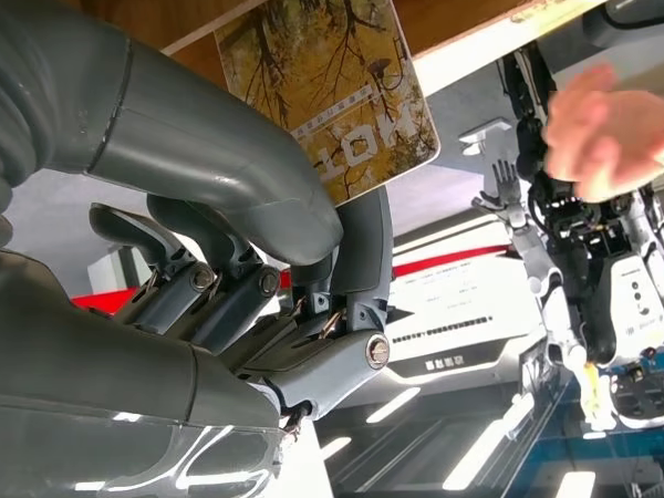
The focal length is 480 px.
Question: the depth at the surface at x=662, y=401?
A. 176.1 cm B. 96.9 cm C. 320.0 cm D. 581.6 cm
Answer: A

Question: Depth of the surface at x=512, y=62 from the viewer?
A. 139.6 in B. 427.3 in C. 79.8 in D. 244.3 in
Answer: C

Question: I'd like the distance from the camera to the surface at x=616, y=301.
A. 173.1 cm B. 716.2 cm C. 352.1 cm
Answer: A

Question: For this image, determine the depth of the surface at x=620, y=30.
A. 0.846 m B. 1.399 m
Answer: A

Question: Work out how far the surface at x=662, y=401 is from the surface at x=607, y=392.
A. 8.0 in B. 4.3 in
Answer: A

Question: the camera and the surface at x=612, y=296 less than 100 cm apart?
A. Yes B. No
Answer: B

